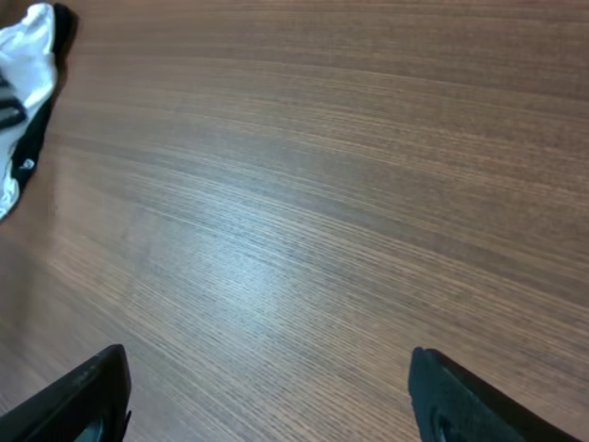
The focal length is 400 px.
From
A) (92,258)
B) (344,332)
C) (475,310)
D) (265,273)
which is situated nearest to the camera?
(475,310)

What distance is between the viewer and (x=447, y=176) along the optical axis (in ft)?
0.934

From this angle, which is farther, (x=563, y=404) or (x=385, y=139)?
(x=385, y=139)

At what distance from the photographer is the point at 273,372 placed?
0.277 metres

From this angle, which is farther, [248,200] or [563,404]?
[248,200]

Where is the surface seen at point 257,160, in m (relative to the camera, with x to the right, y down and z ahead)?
(-0.034, -0.054, 0.355)

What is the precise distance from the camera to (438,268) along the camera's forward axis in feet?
0.864

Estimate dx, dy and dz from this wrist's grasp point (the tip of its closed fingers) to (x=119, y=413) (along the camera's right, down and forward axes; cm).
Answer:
(-3.5, 0.8, -0.8)

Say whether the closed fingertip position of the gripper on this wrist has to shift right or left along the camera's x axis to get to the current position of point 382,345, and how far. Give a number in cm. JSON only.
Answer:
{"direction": "right", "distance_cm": 6.0}

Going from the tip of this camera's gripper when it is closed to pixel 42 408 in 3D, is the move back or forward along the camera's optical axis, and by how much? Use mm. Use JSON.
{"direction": "back", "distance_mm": 33}

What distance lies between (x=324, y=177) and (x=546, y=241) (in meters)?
0.157

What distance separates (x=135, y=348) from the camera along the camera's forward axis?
327 mm

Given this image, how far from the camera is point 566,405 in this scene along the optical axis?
21.4cm

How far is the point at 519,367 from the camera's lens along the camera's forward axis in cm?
22.7

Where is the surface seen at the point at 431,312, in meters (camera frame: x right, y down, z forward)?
(0.086, 0.058, 0.255)

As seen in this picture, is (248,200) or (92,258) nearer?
(248,200)

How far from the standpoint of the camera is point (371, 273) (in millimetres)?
278

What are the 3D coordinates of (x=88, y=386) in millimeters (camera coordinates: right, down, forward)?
(-38, 31, 72)

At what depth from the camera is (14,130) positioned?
50.1 centimetres

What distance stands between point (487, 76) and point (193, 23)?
34.4cm

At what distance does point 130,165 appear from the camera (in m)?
0.418

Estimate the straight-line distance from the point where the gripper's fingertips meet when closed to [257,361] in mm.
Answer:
201

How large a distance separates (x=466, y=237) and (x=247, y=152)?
0.198 meters

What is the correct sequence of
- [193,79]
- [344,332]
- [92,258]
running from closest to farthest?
1. [344,332]
2. [92,258]
3. [193,79]

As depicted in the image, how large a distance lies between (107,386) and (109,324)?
11.82 inches

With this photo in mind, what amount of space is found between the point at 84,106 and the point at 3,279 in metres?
0.231

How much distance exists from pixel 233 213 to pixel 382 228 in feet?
0.420
